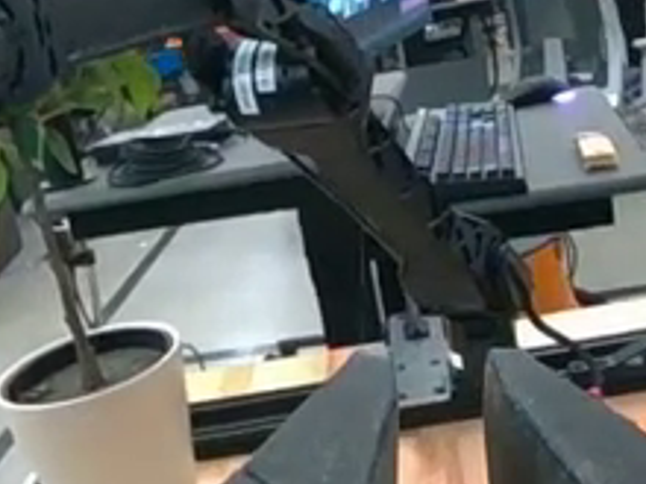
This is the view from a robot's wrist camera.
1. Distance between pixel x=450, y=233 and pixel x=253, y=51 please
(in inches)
approximately 9.0 inches
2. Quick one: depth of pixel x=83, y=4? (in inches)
approximately 15.6 inches
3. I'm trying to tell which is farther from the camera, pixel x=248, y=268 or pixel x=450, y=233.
pixel x=248, y=268
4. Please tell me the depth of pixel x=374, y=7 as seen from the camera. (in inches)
approximately 53.1 inches
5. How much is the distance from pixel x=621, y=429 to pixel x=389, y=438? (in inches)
approximately 0.8 inches
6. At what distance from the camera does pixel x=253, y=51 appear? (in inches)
approximately 20.4 inches
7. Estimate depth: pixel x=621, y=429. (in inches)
approximately 3.2 inches
